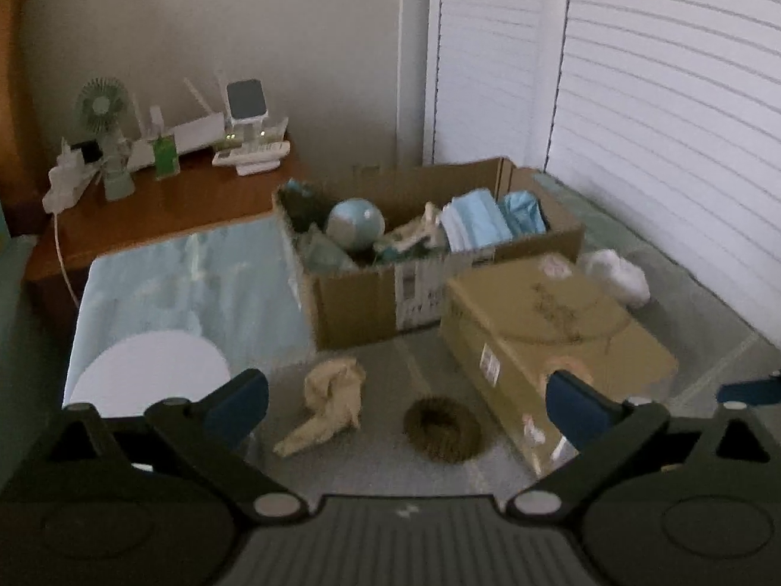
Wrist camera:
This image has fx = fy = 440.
Q: Estimate depth: the cardboard box at (351, 309).
(1) 63.0 cm (2) 28.8 cm
A: (2) 28.8 cm
Q: Estimate depth: the pale blue plush toy at (354, 225).
(1) 18.5 cm (2) 9.5 cm (3) 69.3 cm (4) 35.8 cm
A: (4) 35.8 cm
Q: the pale blue plush toy at (354, 225), width
(1) 7.6 cm (2) 4.4 cm (3) 13.2 cm (4) 2.5 cm
A: (2) 4.4 cm
